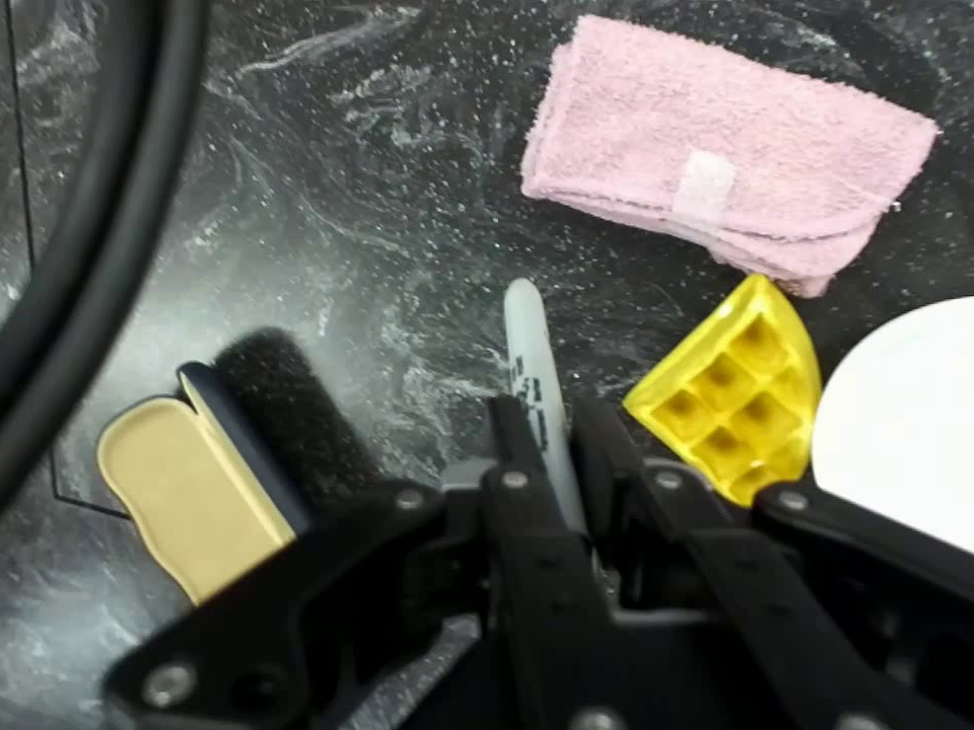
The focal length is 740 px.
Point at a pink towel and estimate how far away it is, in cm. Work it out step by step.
Pixel: (728, 153)
Edge pixels: (546, 89), (884, 212)
Apparent size = sqrt((884 - 546)^2 + (212 - 89)^2) = 360 px
Real size ≈ 14.1 cm
Distance from the camera = focal length * real size / apparent size = 740 * 14.1 / 360 = 29.0 cm
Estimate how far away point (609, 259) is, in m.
0.351
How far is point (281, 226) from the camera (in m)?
0.406
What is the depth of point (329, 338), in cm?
41.5
